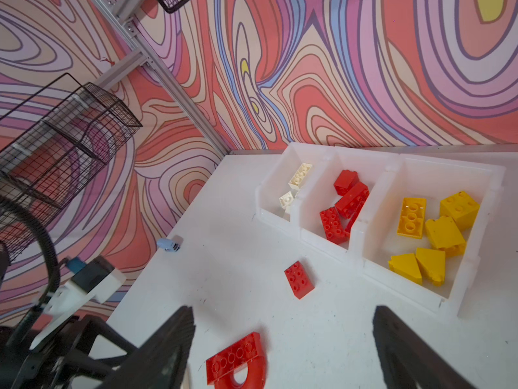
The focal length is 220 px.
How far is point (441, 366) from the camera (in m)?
0.062
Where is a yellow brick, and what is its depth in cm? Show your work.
Pixel: (460, 207)
Opposite edges: (453, 218), (469, 196)
Span in pixels = √((469 − 453)² + (218 − 196)²) = 27 px
Physical span ≈ 3.7 cm
Distance from the camera = focal length × physical span / span in pixels = 220 × 3.7 / 27 = 30.1 cm
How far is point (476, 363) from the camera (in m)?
0.237
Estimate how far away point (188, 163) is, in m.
0.789
